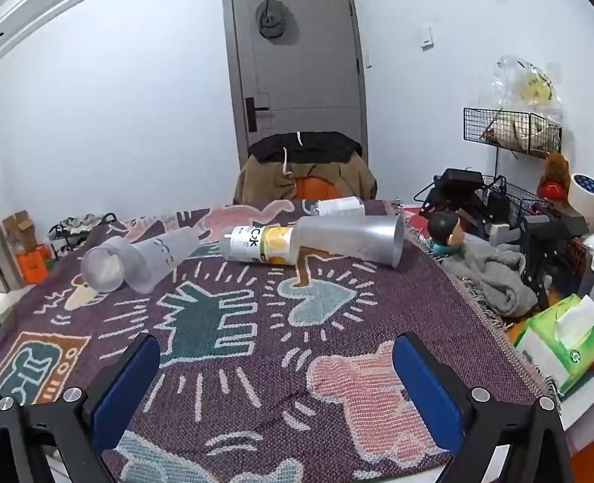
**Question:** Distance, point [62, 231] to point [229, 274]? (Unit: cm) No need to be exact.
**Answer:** It's about 199 cm.

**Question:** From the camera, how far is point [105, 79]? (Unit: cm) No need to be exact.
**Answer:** Roughly 138 cm.

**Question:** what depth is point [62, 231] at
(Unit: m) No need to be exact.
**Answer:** Point [62, 231] sits about 1.56 m away.

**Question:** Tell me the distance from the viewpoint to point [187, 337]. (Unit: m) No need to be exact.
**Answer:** Roughly 0.31 m from the viewpoint.

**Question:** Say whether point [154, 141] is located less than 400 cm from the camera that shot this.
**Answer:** Yes.

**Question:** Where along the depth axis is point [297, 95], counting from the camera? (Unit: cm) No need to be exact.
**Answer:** Maybe 166 cm.

